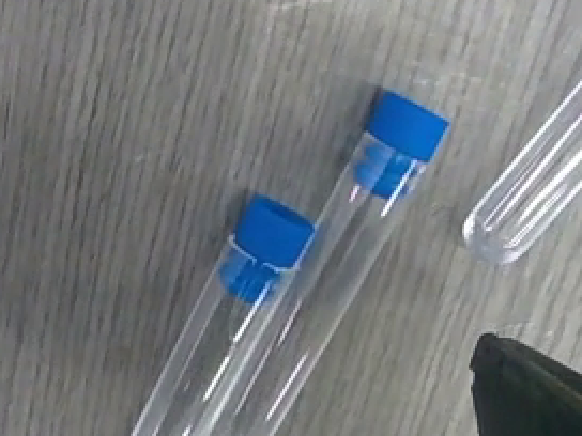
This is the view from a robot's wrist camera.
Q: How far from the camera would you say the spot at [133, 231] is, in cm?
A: 15.5 centimeters
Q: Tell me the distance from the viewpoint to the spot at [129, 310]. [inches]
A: 6.3 inches
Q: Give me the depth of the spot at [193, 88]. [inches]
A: 5.9 inches
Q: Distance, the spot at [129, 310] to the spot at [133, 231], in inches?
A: 0.6 inches
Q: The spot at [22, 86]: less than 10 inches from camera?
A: Yes
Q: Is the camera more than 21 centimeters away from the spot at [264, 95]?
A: No
